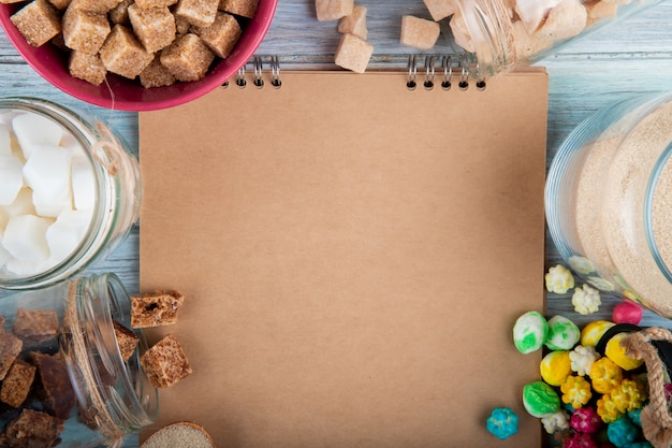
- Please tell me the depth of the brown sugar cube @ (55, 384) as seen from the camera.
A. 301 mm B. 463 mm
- B.
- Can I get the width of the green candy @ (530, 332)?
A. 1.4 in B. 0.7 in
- B.
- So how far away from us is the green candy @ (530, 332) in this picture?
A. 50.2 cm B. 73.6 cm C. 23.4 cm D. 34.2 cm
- A.
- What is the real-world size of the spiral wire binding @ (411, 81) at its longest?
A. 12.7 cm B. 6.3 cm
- A.
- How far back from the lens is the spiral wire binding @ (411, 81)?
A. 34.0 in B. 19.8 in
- B.
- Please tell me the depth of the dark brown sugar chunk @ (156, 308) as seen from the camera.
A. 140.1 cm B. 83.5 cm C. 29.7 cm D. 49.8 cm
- D.
